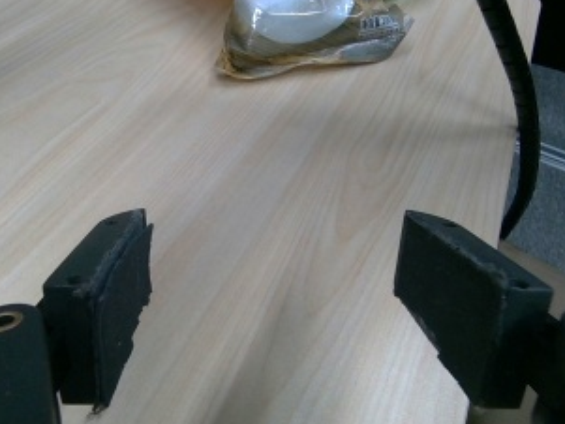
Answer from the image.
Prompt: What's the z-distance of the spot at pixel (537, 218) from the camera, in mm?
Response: 1094 mm

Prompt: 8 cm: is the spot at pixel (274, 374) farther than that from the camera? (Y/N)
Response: Y

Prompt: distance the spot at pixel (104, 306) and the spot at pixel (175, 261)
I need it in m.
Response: 0.113 m

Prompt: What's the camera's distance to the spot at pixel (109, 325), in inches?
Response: 2.8 in

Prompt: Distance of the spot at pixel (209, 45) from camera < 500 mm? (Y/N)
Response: Y

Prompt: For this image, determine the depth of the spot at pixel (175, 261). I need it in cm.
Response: 18.0 cm

